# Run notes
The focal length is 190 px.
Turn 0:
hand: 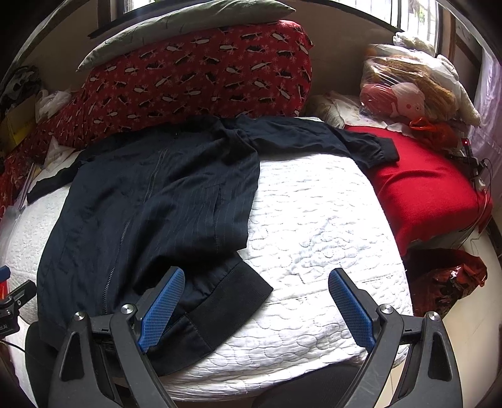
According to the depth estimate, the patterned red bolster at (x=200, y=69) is forty-two centimetres from the camera.
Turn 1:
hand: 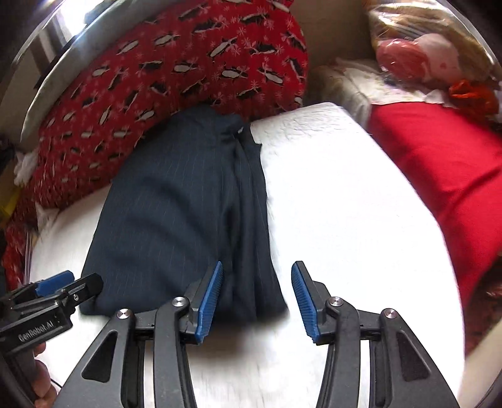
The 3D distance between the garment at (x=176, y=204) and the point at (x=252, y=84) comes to thirty-one centimetres.
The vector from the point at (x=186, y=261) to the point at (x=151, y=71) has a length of thirty-seven centimetres.
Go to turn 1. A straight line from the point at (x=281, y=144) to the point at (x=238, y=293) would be twenty-one centimetres long.
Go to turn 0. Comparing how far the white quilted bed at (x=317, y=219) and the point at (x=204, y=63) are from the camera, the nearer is the white quilted bed at (x=317, y=219).
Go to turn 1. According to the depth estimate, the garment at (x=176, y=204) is fourteen centimetres from the camera.
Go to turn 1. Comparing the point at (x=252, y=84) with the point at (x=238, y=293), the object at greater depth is the point at (x=252, y=84).
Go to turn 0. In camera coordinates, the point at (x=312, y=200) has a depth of twenty-nine centimetres.
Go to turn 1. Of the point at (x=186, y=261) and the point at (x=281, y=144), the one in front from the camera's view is the point at (x=186, y=261).
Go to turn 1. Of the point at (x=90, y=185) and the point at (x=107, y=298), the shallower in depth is the point at (x=107, y=298).
